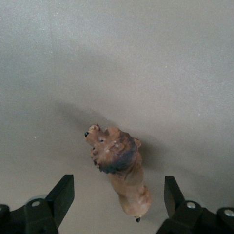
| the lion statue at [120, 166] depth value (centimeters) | 12.7 |
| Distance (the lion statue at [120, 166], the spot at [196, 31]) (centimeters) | 13.7 |
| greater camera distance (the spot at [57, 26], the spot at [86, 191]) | spot at [86, 191] |
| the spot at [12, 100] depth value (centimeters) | 20.1 |
